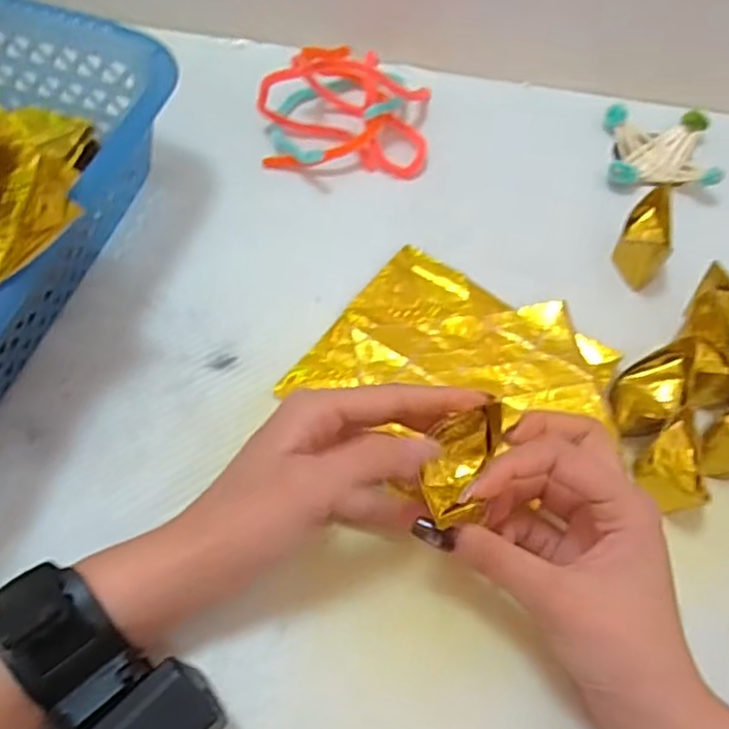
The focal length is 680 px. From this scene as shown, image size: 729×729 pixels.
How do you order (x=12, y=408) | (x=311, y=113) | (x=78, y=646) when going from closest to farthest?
(x=78, y=646) → (x=12, y=408) → (x=311, y=113)

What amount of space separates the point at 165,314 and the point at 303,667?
0.210 meters

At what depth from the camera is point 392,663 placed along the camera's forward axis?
298 millimetres

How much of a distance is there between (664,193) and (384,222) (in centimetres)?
17.9

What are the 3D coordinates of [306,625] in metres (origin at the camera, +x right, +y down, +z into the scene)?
(-0.027, 0.119, 0.308)

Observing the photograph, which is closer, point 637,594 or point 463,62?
point 637,594

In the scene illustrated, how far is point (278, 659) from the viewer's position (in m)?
0.301

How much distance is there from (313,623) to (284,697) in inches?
1.28

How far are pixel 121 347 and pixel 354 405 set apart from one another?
161mm

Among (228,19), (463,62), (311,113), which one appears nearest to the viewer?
(311,113)

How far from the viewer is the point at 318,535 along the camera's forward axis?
0.333 m

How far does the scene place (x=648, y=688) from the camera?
25.2cm

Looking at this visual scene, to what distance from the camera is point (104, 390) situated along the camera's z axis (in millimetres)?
367

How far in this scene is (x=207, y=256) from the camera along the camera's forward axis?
41.9 centimetres

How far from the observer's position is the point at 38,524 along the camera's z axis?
0.327 m

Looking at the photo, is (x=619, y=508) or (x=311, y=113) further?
(x=311, y=113)

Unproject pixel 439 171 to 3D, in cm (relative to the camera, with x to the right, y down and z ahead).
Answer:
(5.2, -13.5, 47.2)

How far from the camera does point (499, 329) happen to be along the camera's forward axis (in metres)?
0.402

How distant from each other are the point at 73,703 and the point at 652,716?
0.707 feet

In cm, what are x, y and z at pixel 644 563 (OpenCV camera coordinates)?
(11.2, 8.0, 27.0)

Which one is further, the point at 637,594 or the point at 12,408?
the point at 12,408

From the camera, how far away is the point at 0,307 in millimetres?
292

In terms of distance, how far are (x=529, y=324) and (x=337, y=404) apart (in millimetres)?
161
